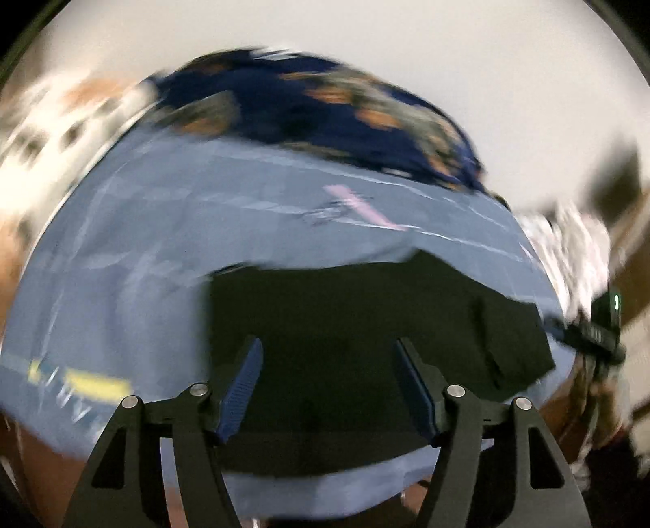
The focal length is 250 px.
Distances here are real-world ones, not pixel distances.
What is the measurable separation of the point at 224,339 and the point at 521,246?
78.7 cm

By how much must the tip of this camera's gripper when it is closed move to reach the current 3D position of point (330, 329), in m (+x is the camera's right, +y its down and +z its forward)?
(0.004, 0.013, 0.083)

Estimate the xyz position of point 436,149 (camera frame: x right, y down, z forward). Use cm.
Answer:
(24.2, -27.3, 45.6)

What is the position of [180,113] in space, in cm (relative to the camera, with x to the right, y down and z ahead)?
(-26.2, -29.1, 32.5)

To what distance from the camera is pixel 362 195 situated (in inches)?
15.64

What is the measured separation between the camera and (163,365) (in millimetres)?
161

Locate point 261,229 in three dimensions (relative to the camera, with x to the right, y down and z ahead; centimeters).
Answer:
(-7.7, -5.5, 29.0)

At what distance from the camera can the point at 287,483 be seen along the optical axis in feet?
0.482

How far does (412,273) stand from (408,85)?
1.664 ft

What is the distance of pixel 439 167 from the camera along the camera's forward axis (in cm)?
48.5

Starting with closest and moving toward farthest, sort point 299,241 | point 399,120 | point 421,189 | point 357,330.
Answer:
1. point 357,330
2. point 299,241
3. point 399,120
4. point 421,189

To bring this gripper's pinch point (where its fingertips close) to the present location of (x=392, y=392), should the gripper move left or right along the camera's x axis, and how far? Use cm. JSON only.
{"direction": "right", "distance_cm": 6.2}

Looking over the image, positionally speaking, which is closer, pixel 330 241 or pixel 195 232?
pixel 195 232

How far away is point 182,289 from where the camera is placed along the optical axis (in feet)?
0.672

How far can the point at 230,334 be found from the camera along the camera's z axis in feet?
0.580

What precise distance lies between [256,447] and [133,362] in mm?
121

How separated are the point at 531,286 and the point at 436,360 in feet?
1.535

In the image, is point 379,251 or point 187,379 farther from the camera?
point 379,251

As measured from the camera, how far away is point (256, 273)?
213mm

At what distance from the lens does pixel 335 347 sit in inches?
8.22

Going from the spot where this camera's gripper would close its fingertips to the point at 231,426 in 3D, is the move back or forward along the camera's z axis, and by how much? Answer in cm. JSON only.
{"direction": "back", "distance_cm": 6.4}

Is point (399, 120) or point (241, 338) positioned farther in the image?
point (399, 120)

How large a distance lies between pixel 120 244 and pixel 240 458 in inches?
9.56

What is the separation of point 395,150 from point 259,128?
0.847ft

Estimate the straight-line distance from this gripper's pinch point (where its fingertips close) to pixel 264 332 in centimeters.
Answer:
7.6

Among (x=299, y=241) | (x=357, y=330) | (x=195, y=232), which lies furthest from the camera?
(x=299, y=241)

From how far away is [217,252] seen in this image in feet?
0.816
